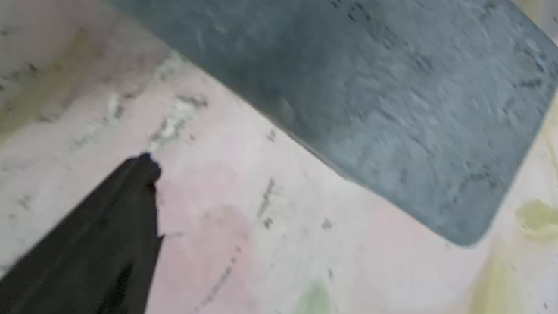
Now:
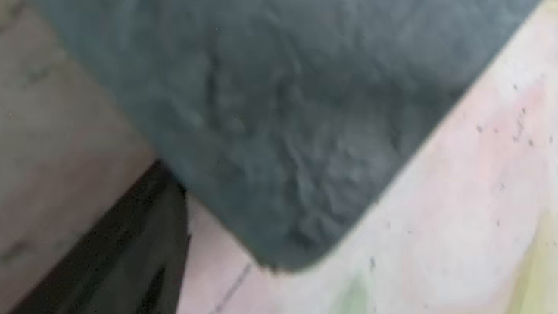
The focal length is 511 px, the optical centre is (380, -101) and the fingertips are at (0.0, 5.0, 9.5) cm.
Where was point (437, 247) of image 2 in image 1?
[390, 264]
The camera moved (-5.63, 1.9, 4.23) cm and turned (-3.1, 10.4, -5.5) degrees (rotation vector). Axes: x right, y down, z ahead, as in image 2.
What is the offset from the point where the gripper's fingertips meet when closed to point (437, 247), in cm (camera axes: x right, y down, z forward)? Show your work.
In image 1: (390, 264)
Lens distortion: small
With the camera's turn undone = (390, 264) rotated by (3.1, -10.4, 5.5) degrees = (265, 225)
Parallax in x = 265 - 437 = -172 px
Pixels from centre = 265 - 380 = -115 px
Depth = (focal length · move right - pixels from centre · move ahead) / parallax = (511 · (-5.63) - (-115) · 4.23) / (-172) = (-2876.93 - (-486.45)) / (-172) = -2390.48 / (-172) = 13.9 cm
Right of the camera ≈ 1.6 cm
Down from the camera ≈ 8.9 cm
Offset = (right, down, depth) - fingertips = (1.6, 8.9, 13.9) - (0.0, 5.0, 9.5) = (1.6, 3.9, 4.4) cm
Between the fingers? no
